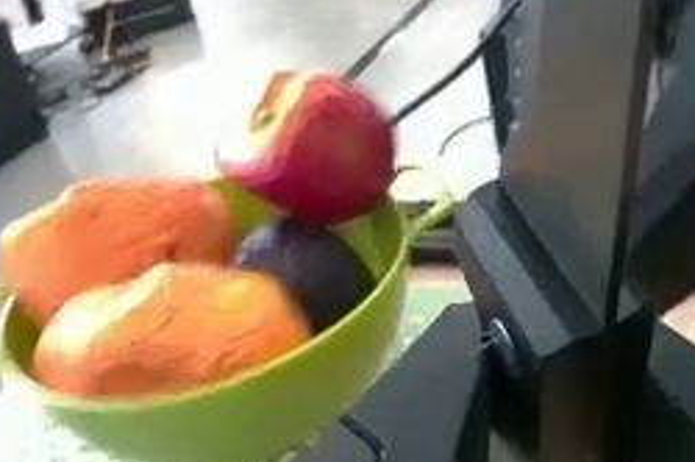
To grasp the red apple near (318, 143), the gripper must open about 57 mm.
